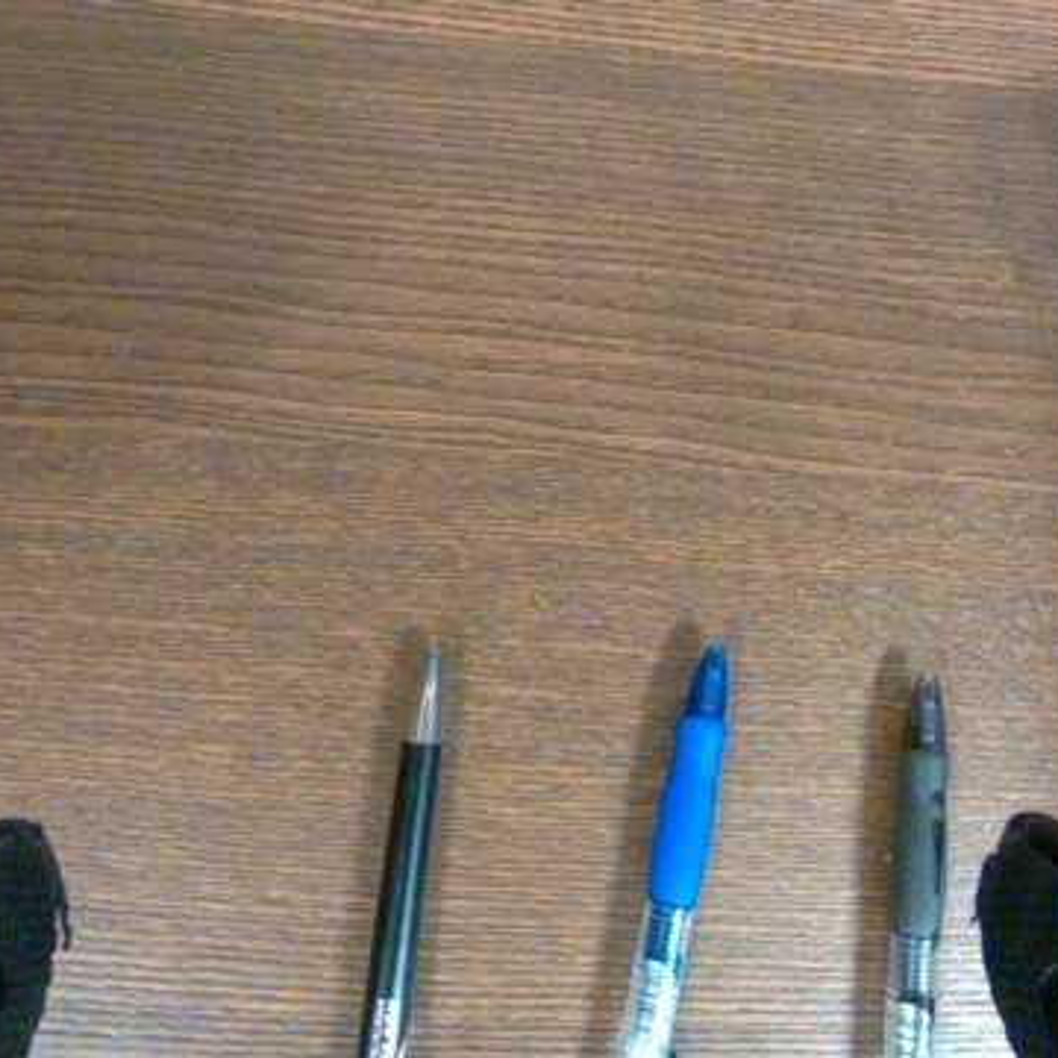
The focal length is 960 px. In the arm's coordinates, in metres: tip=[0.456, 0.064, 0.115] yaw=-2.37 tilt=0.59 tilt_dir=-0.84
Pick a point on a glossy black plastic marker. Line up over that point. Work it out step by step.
Glossy black plastic marker: at (412, 797)
Where the gripper would land: (516, 752)
Error right in the picture ≈ -0.022 m
Error up in the picture ≈ -0.010 m
Picture right, in the arm's axes = (cos(yaw), sin(yaw)) = (cos(-2.37), sin(-2.37)) = (-0.717, -0.697)
Picture up, in the arm's axes = (-sin(yaw), cos(yaw)) = (0.697, -0.717)
Move = error right * picture right + error up * picture up = -0.022 * (-0.717, -0.697) + (-0.010) * (0.697, -0.717) = (0.009, 0.023) m
Target = tip + move = (0.456, 0.064) + (0.009, 0.023) = (0.465, 0.087) m
Length of the move = sqrt(0.009^2 + 0.023^2) = 0.025 m
Already lined up (within 0.02 m)? 0.025 >= 0.02, so no
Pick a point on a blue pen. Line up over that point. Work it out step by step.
Blue pen: at (689, 809)
Where the gripper would land: (516, 752)
Error right in the picture ≈ 0.038 m
Error up in the picture ≈ -0.012 m
Picture right, in the arm's axes = (cos(yaw), sin(yaw)) = (cos(-2.37), sin(-2.37)) = (-0.717, -0.697)
Picture up, in the arm's axes = (-sin(yaw), cos(yaw)) = (0.697, -0.717)
Move = error right * picture right + error up * picture up = 0.038 * (-0.717, -0.697) + (-0.012) * (0.697, -0.717) = (-0.036, -0.018) m
Target = tip + move = (0.456, 0.064) + (-0.036, -0.018) = (0.420, 0.046) m
Length of the move = sqrt((-0.036)^2 + (-0.018)^2) = 0.040 m
Already lined up (within 0.02 m)? 0.040 >= 0.02, so no
